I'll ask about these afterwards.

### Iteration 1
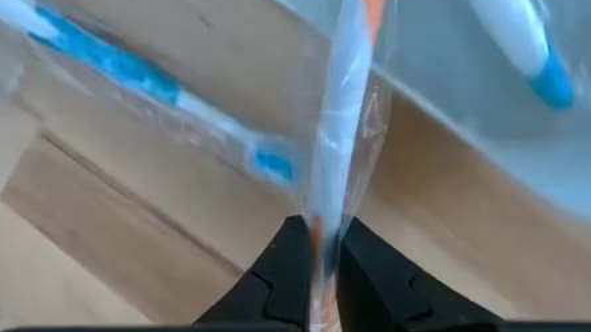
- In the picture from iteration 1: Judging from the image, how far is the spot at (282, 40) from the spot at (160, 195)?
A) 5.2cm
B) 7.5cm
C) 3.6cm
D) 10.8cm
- B) 7.5cm

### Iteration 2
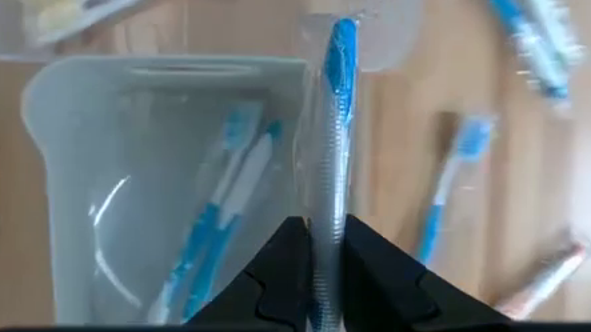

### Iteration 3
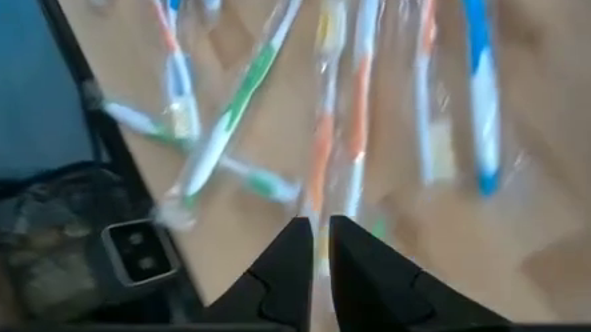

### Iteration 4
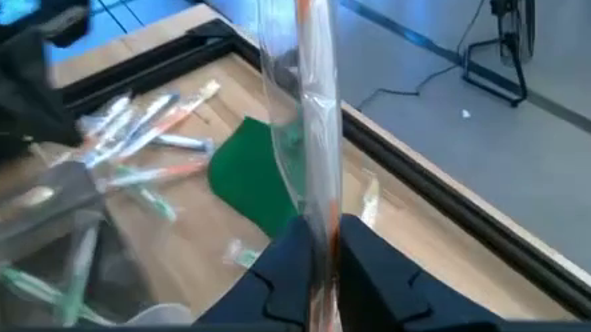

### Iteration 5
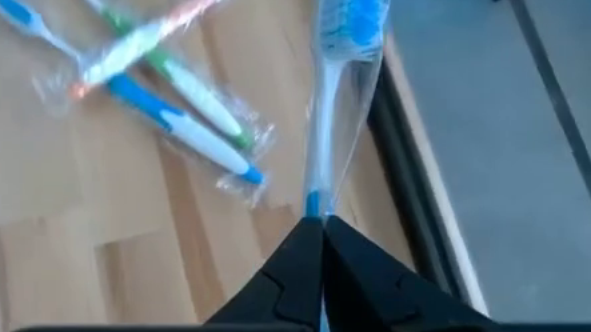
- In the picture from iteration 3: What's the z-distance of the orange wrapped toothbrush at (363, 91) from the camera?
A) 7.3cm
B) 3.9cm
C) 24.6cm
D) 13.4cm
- C) 24.6cm
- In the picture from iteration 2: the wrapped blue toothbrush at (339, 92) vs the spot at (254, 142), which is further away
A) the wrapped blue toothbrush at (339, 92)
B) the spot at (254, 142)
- B) the spot at (254, 142)

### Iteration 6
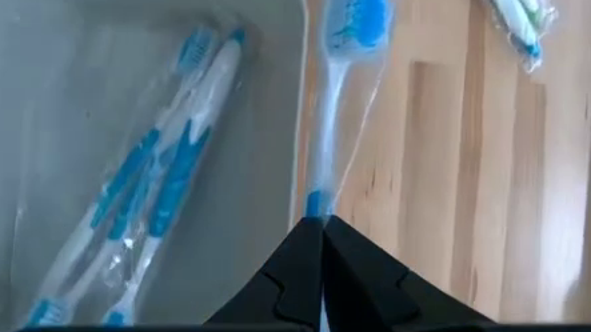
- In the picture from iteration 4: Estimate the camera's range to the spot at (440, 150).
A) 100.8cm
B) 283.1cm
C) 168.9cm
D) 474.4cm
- C) 168.9cm
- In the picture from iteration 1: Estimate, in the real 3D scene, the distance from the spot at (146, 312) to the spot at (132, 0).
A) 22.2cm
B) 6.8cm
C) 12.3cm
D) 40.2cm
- C) 12.3cm
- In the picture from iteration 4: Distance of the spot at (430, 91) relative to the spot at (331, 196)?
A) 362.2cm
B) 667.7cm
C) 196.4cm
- C) 196.4cm
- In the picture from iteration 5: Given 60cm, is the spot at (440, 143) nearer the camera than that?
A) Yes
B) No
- B) No
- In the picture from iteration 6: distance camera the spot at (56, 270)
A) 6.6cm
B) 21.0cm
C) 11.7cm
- B) 21.0cm
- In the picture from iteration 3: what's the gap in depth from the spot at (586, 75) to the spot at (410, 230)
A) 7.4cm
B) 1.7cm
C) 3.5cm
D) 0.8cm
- C) 3.5cm
